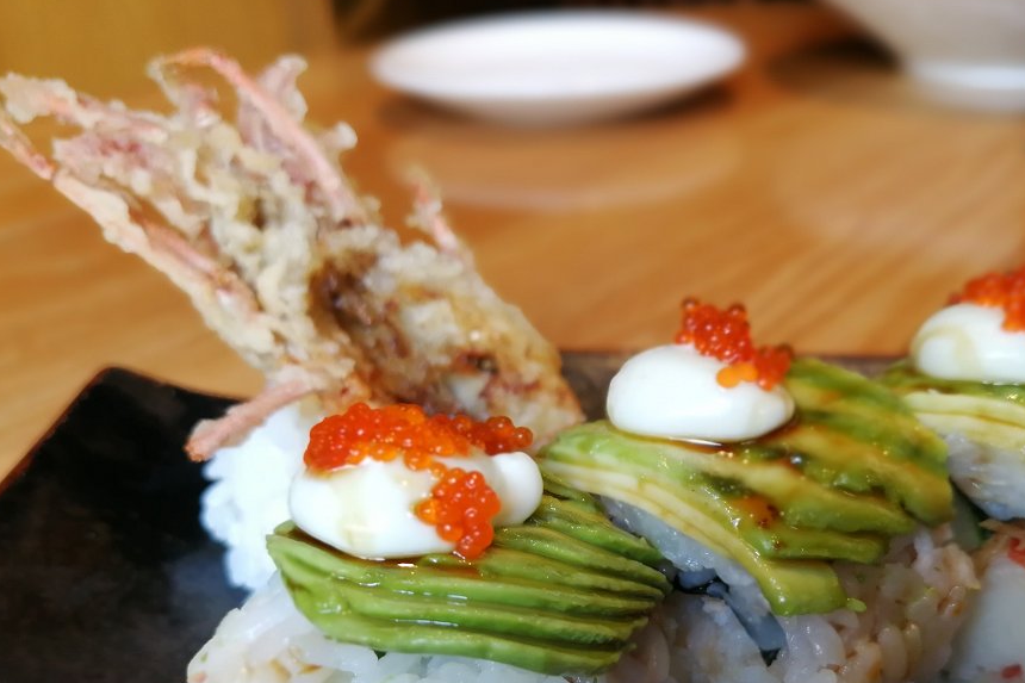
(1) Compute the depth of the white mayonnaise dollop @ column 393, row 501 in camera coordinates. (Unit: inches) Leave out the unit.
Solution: 6.3
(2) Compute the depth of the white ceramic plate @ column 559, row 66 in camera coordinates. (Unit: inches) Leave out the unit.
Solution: 17.8
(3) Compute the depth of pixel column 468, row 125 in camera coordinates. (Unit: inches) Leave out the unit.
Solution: 16.9
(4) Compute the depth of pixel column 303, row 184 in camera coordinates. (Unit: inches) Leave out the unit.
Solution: 8.2
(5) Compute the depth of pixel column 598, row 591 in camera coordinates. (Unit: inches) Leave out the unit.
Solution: 6.4
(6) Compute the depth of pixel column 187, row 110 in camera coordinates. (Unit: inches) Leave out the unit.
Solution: 7.9
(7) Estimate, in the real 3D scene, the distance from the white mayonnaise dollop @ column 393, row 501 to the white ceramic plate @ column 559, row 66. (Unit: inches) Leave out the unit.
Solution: 12.4
